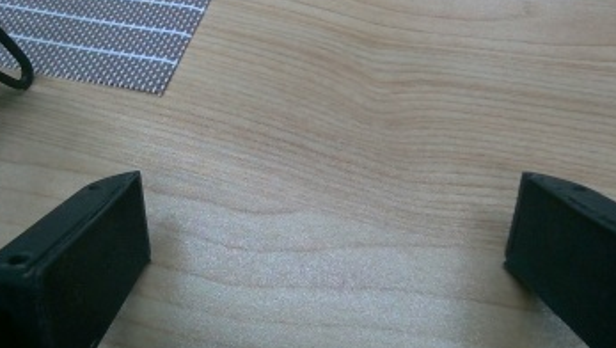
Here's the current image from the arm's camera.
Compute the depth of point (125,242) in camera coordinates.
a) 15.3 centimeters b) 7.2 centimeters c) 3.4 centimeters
b)
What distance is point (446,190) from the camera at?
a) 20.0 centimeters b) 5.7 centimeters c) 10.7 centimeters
c)
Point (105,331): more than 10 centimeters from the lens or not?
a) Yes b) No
b)
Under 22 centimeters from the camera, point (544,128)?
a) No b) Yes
b)
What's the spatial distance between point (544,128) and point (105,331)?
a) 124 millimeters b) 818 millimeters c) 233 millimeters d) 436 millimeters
a)
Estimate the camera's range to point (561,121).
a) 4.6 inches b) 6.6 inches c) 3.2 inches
a)
